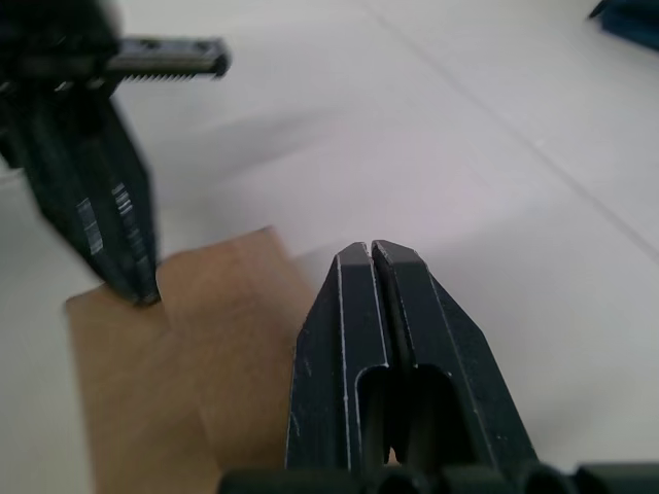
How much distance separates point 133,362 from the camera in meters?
0.11

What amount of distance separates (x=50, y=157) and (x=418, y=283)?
108mm

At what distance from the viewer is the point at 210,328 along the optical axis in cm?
10.3

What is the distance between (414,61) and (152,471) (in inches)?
12.90

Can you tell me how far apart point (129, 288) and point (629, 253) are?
243 millimetres

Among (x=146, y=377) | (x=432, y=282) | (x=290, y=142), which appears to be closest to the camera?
(x=432, y=282)

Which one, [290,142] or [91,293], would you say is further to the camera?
[290,142]

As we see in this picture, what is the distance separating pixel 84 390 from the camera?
0.10 meters

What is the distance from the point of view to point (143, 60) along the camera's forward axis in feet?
0.45

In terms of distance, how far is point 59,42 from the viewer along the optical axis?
11.7 cm

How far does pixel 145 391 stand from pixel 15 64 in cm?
9.9

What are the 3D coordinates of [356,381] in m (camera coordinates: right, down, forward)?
(0.004, 0.020, 0.058)

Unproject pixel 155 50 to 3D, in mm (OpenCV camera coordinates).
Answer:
(-61, -68, 141)

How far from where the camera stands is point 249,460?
0.08m

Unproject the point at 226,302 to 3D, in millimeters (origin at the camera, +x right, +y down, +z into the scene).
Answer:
(-28, 15, 108)

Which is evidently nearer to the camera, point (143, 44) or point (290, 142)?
point (143, 44)

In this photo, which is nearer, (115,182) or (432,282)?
(432,282)

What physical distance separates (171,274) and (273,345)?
0.04 metres

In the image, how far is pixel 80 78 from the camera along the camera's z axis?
0.12 metres

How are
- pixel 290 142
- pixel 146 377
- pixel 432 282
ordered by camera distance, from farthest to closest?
1. pixel 290 142
2. pixel 146 377
3. pixel 432 282

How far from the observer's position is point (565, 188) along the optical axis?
0.809ft

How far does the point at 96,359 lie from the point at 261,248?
0.178 feet

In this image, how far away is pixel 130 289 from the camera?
0.11 meters
